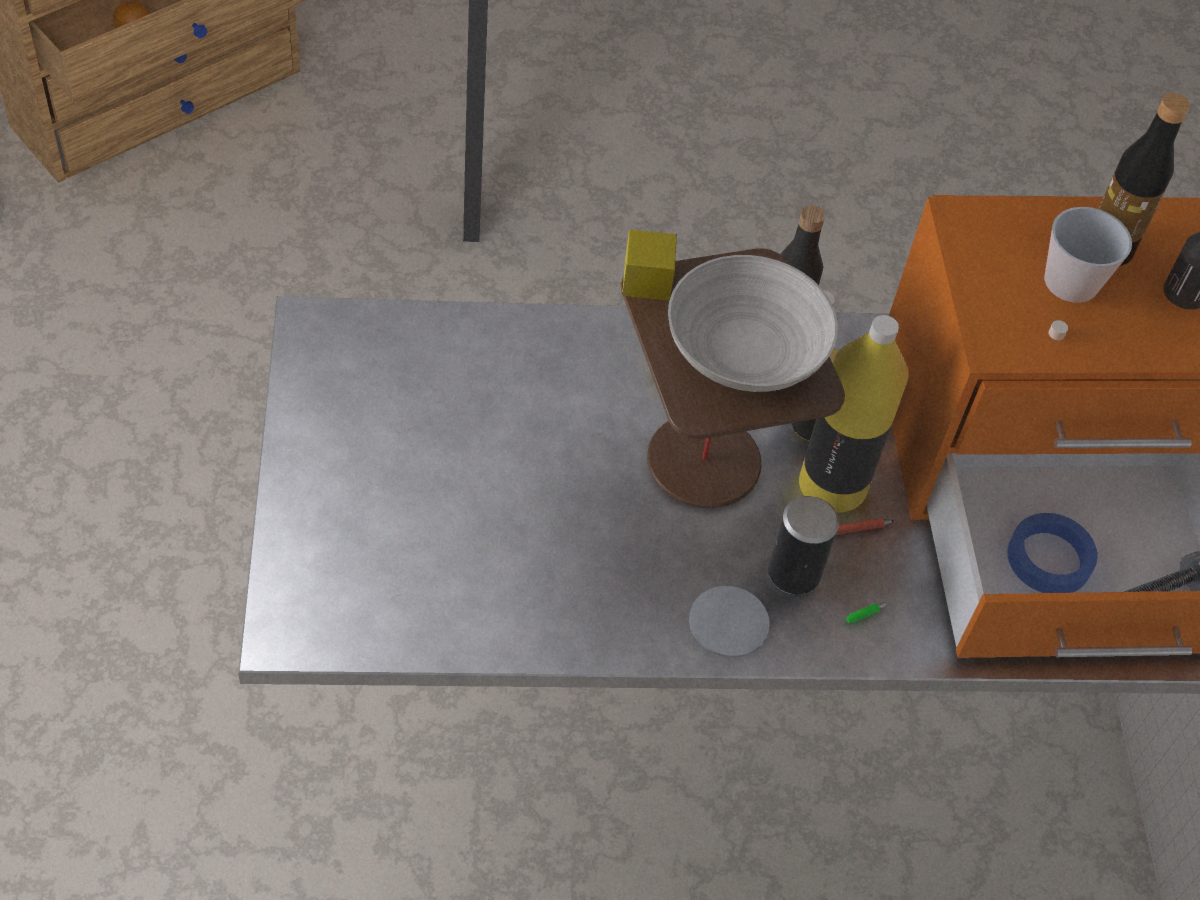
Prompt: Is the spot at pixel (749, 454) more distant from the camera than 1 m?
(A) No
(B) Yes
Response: (B)

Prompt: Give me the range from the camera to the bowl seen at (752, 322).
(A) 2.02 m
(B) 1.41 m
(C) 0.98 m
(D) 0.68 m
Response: (A)

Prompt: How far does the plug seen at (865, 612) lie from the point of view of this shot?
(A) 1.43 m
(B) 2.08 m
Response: (B)

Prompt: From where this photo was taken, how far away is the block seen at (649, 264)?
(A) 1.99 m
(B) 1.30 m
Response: (A)

